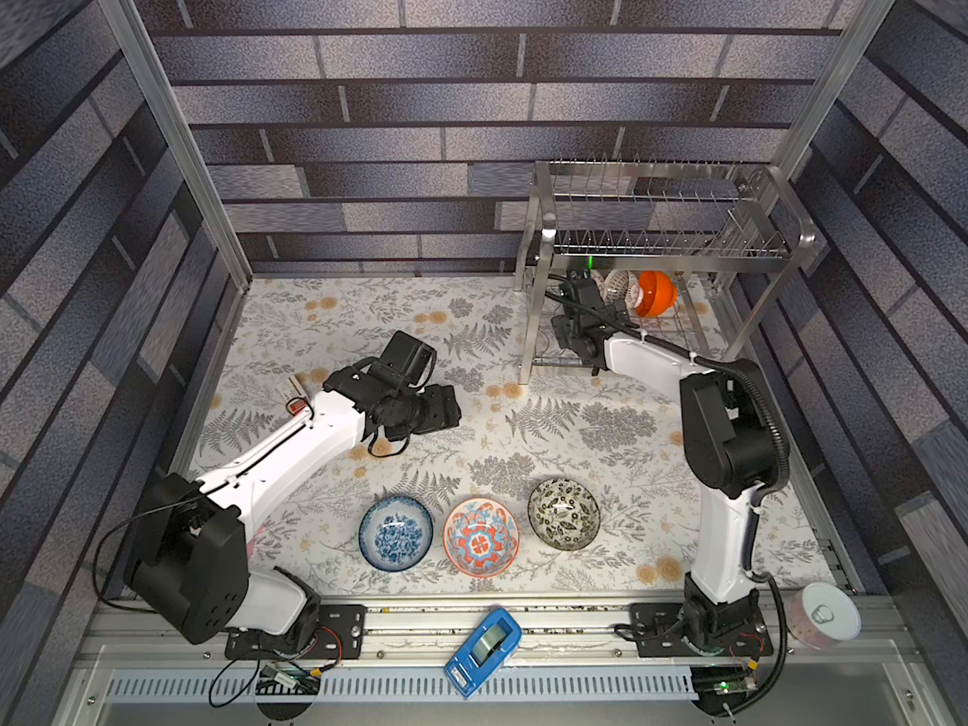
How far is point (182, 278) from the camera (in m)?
1.02
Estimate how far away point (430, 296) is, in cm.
120.2
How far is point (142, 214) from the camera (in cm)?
88.4
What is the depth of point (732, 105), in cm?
95.0
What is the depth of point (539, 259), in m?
0.78
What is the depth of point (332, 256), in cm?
123.4
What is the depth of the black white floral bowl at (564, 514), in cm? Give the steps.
Edge pixels: (538, 540), (590, 488)
True span ≈ 12.2 cm
Span in pixels = √((590 − 538)² + (540 − 488)²) = 74 px
Focal length ≈ 500 px
Distance = focal length × true span ÷ span in pixels = 500 × 12.2 ÷ 74 = 82.4 cm
